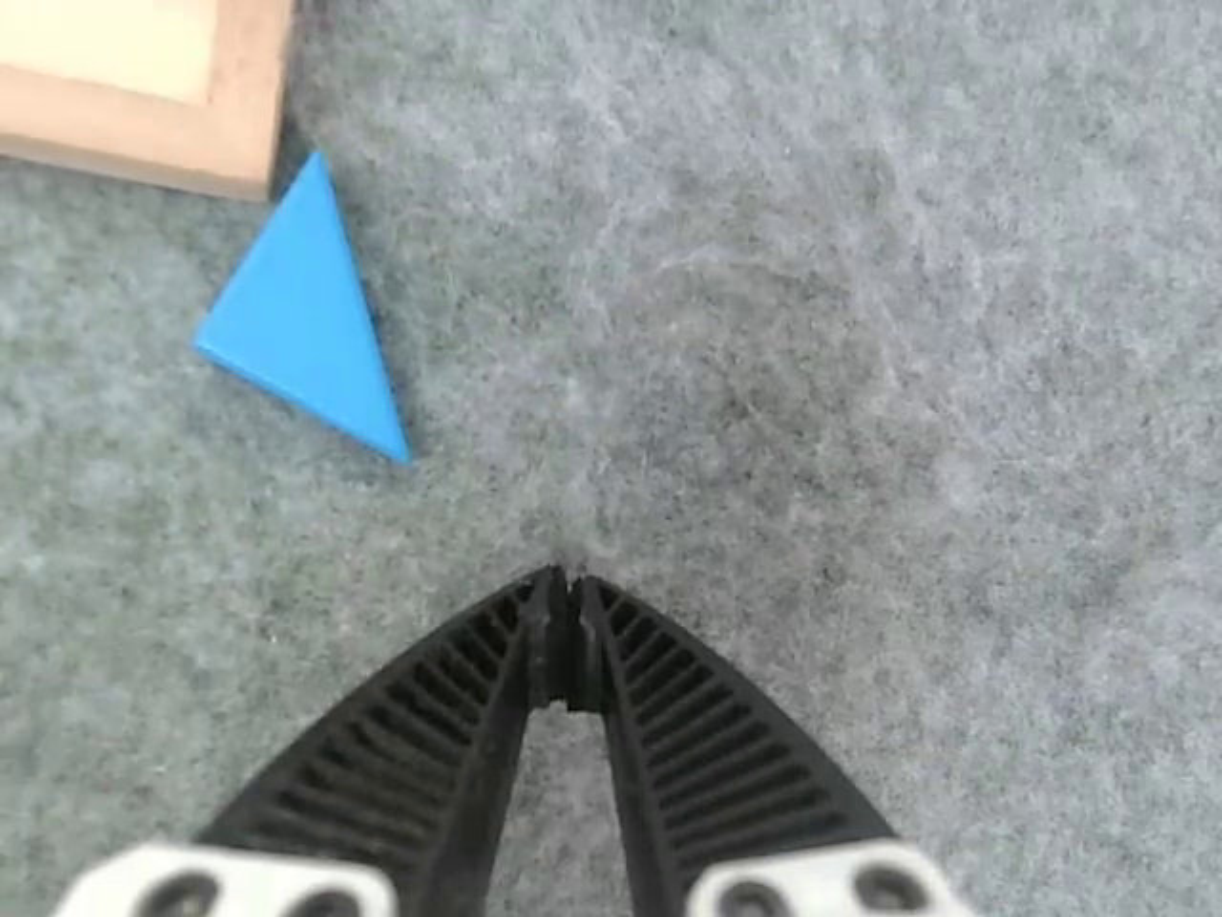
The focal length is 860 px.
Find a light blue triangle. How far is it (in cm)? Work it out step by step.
Location: (291, 325)
Endpoints: (203, 353), (364, 306)
Apparent size = sqrt((364 - 203)^2 + (353 - 306)^2) = 168 px
Real size: about 2.4 cm
Distance = focal length * real size / apparent size = 860 * 2.4 / 168 = 12.3 cm
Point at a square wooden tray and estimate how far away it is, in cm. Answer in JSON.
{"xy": [146, 90], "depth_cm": 12.7}
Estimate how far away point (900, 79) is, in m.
0.18
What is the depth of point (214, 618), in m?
0.13
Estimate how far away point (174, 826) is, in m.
0.12
